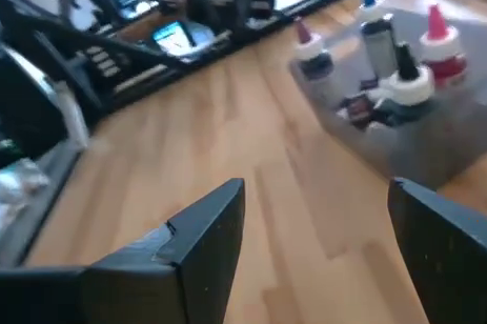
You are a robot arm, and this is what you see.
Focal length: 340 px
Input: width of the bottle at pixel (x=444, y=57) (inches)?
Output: 1.1 inches.
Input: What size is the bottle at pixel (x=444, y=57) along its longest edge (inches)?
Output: 2.4 inches.
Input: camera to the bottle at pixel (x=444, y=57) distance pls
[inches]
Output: 10.3 inches.
